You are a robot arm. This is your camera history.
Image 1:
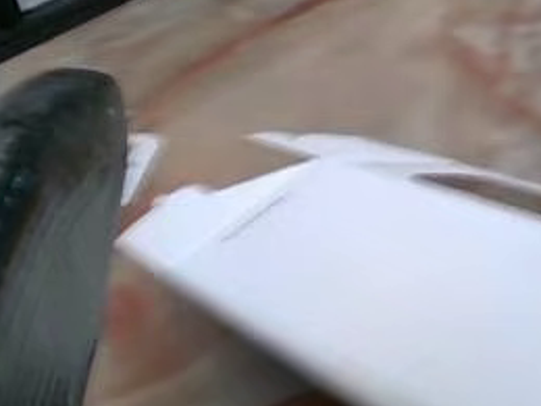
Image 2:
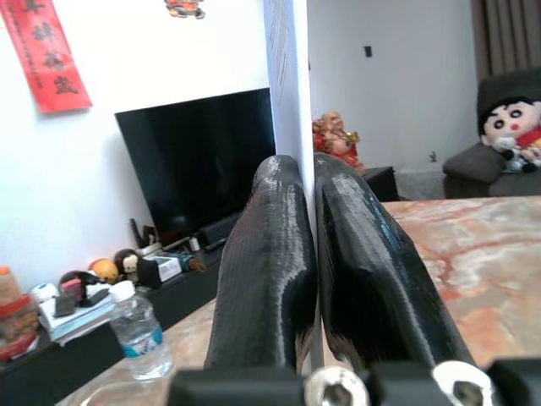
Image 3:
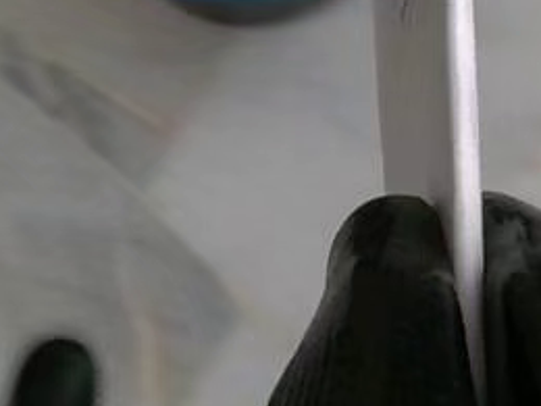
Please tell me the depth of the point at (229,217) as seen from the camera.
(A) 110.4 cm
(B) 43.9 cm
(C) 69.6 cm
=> C
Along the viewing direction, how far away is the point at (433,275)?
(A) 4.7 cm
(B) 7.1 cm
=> B
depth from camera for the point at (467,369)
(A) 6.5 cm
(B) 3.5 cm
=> A
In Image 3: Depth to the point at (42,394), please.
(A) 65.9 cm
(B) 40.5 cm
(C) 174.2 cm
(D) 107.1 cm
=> A
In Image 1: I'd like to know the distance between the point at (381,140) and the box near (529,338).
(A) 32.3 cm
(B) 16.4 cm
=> B
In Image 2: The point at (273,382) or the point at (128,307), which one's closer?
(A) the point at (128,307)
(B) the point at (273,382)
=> B
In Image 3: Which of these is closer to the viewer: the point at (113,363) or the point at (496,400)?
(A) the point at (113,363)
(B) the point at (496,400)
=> B
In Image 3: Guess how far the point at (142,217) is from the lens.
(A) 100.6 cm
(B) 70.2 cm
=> B
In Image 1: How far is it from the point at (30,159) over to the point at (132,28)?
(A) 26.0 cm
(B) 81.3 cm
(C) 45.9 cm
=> C
